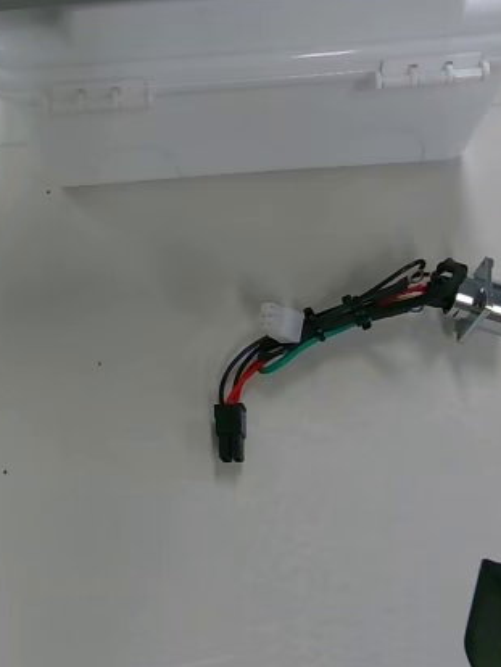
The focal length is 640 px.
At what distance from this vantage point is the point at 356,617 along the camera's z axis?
28.8cm

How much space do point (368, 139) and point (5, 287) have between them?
0.693 ft

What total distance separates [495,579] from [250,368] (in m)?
0.221

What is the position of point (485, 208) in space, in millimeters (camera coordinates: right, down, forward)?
(130, -70, 358)

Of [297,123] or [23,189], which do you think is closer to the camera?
[297,123]

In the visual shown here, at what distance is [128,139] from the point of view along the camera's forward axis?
1.021 feet

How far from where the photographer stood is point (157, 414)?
1.039ft

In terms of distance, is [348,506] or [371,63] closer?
[371,63]

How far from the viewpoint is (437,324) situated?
334 millimetres

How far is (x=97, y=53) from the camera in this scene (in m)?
0.252

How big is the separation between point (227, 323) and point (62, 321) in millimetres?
88

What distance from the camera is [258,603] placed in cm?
28.9

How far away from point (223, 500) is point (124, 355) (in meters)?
0.087

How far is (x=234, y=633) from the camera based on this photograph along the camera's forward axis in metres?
0.284

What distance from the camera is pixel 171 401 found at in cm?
31.9

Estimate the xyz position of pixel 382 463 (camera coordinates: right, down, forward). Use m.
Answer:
(0.061, 0.060, 0.310)

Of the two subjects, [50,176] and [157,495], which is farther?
[50,176]
